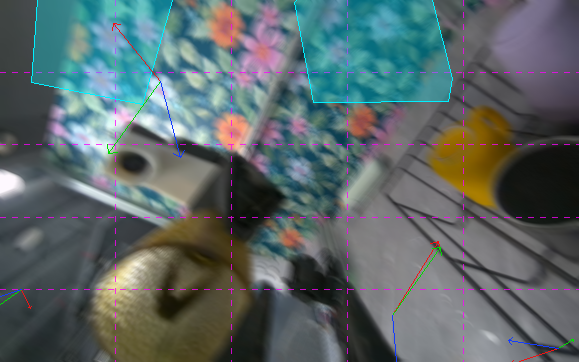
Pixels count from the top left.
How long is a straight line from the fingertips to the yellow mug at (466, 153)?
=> 10.3 inches
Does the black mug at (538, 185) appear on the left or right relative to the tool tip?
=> right
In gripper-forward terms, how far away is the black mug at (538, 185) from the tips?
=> 3.5 inches
